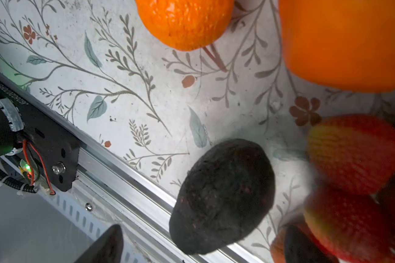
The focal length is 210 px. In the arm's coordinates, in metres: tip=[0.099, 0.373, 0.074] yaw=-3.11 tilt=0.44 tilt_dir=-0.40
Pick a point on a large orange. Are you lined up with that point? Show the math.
Large orange: pixel (391, 9)
Spot straight below the gripper: (212, 216)
Gap right in the picture: about 0.051 m
Gap up in the picture: about 0.084 m
Picture right, in the arm's axes = (cos(yaw), sin(yaw)) = (cos(-3.11), sin(-3.11)) = (-1.000, -0.032)
Picture up, in the arm's axes = (-sin(yaw), cos(yaw)) = (0.032, -1.000)
Move = gap right * picture right + gap up * picture up = 0.051 * (-1.000, -0.032) + 0.084 * (0.032, -1.000) = (-0.048, -0.086) m
New position = tip + move = (0.099, 0.373) + (-0.048, -0.086) = (0.051, 0.287) m
Distance to move = sqrt((-0.048)^2 + (-0.086)^2) = 0.098 m
Lined up (within 0.02 m)? 0.098 >= 0.02, so no
